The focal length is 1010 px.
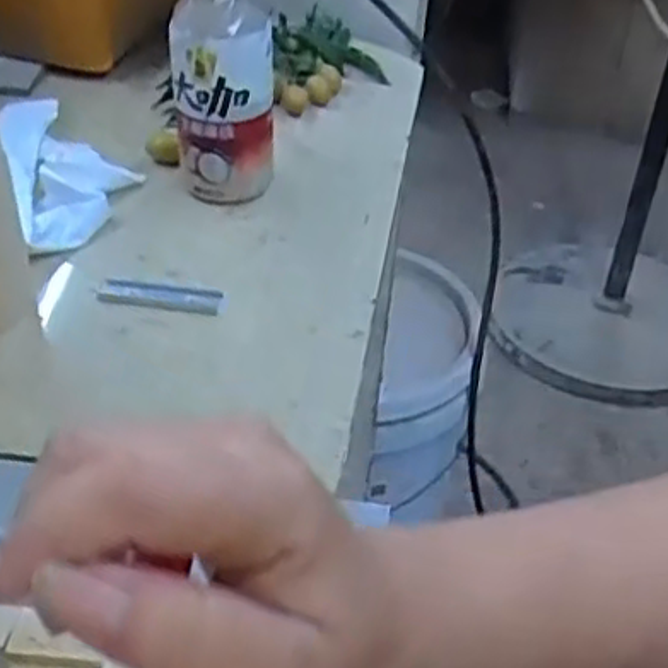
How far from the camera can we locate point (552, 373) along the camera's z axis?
157.8 cm

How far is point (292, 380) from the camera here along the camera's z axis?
0.59m

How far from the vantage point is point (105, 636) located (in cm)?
19.4

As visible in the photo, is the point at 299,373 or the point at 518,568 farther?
the point at 299,373

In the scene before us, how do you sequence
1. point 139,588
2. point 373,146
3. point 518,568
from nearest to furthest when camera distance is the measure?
1. point 139,588
2. point 518,568
3. point 373,146

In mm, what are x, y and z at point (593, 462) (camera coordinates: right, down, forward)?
(383, 189, 1483)

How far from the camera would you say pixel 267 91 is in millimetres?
677

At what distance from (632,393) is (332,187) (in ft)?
3.29

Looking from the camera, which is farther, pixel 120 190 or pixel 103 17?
pixel 103 17

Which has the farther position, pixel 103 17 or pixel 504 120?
pixel 504 120

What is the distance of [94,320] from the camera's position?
62.4cm

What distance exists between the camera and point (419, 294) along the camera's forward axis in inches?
44.98

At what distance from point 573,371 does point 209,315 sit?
1062 mm

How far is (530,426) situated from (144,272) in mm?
964

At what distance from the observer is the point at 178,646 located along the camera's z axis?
0.20m

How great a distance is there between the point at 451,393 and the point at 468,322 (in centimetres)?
11.6

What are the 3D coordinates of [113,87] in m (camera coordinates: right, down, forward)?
(-0.186, -0.207, 0.847)

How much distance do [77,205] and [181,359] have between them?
0.513ft

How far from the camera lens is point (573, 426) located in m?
1.52

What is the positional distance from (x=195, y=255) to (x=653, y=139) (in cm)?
113.9

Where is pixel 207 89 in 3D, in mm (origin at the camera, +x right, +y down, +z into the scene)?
(-83, -160, 659)

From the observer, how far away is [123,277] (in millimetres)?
649

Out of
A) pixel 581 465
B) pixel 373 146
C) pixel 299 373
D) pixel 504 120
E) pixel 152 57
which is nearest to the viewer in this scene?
pixel 299 373
